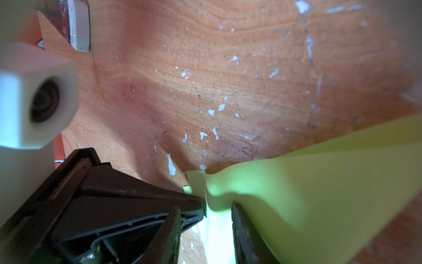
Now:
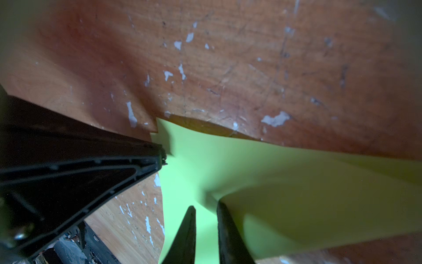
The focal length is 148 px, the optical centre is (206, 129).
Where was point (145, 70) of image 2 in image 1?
[184, 130]
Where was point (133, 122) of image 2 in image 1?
[172, 171]
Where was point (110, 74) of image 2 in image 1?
[154, 130]
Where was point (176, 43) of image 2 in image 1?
[210, 111]
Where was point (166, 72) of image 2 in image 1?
[201, 133]
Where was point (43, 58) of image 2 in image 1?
[103, 114]
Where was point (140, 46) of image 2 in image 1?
[179, 111]
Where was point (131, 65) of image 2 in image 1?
[172, 125]
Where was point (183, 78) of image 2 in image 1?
[217, 138]
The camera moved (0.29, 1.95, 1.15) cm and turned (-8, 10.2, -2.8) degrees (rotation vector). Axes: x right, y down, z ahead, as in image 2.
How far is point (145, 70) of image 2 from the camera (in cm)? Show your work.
In image 1: (184, 130)
Lens distortion: small, but non-square pixels can throw off triangulation
Depth: about 9.7 cm
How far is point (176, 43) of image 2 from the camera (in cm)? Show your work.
In image 1: (210, 111)
Lens distortion: small, but non-square pixels can throw off triangulation
Depth: about 8.2 cm
